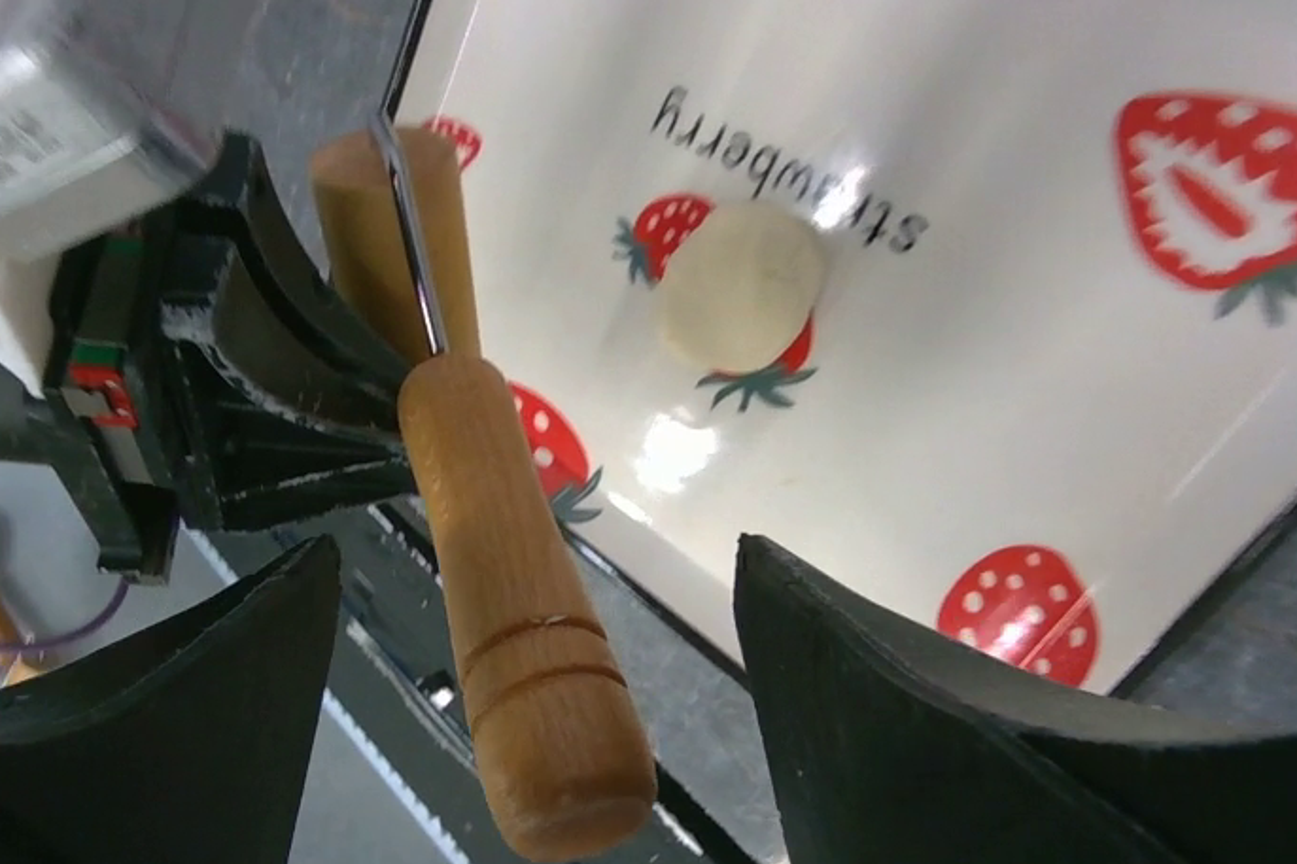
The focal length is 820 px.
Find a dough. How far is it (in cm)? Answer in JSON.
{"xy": [743, 275], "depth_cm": 29.5}
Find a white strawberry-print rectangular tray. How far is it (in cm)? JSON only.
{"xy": [1044, 414], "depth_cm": 24.7}
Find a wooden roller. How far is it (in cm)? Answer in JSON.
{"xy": [354, 199], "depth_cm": 20.8}
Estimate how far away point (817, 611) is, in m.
0.104
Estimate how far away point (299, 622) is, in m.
0.124
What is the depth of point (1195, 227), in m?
0.220
